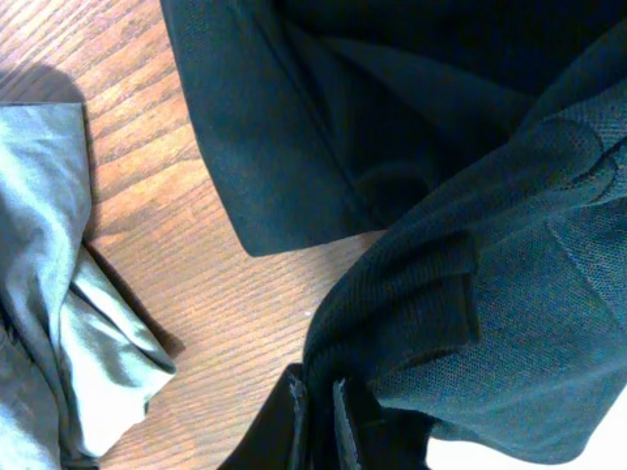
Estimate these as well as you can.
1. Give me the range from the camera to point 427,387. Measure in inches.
around 4.6 inches
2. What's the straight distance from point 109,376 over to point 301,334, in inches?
around 4.0 inches
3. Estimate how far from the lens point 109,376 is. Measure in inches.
around 8.6 inches
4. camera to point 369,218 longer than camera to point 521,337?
yep
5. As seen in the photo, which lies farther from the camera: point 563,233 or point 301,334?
point 301,334
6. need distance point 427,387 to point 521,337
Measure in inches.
around 1.5 inches
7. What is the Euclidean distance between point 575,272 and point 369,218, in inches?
around 3.1 inches
